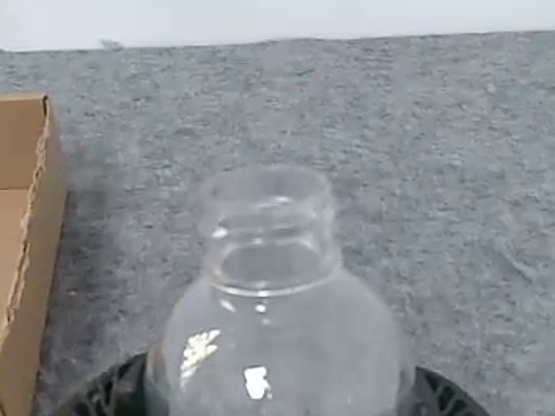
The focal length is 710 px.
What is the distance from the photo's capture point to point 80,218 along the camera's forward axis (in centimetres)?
32.1

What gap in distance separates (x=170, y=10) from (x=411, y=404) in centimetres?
36.4

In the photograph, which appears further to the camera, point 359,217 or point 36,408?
point 359,217

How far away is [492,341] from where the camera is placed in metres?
0.276

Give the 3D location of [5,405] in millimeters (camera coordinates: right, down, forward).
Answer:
(-85, 62, 221)

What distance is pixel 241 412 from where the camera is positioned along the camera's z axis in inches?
4.37

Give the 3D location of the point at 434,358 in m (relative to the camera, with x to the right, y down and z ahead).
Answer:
(0.060, 0.058, 0.270)

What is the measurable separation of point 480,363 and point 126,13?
295 mm

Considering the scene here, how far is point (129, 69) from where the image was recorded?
1.362 ft

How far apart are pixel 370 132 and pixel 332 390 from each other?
0.272 m

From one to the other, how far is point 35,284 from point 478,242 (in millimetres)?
187

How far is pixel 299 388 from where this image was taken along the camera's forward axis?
111mm

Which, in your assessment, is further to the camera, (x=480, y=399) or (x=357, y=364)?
(x=480, y=399)

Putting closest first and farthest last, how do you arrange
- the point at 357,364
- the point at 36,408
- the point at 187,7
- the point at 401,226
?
the point at 357,364 < the point at 36,408 < the point at 401,226 < the point at 187,7

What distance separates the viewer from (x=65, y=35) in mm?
439

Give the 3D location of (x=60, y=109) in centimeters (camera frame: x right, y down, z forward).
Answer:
(-11.7, -5.3, 38.6)

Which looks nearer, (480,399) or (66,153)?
(480,399)

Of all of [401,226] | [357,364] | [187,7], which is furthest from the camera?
[187,7]

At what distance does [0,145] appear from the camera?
327mm

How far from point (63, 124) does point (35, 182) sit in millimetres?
111

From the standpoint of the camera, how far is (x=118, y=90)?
399mm

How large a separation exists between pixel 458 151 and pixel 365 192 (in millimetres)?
59

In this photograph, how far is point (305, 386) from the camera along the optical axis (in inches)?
4.39
